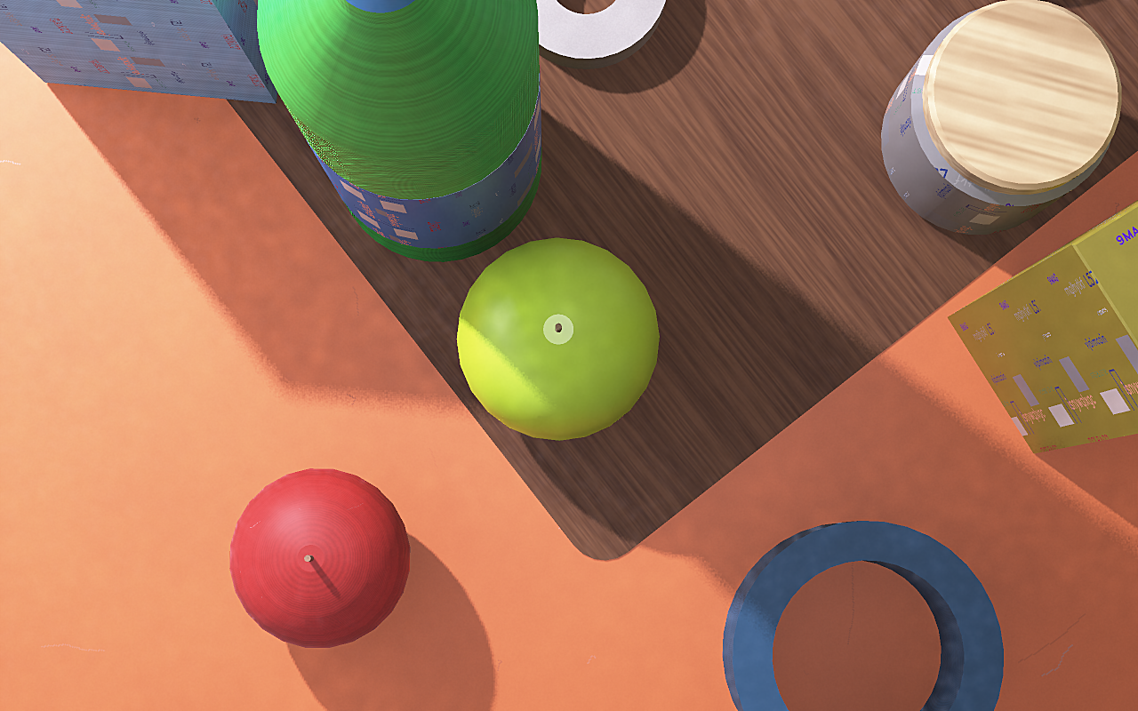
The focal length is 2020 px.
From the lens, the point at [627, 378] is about 0.79 metres away.
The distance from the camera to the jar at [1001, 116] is 0.77 metres.
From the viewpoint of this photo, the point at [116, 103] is 0.87 metres away.
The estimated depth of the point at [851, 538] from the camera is 0.80 metres.
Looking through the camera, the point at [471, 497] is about 0.85 metres away.
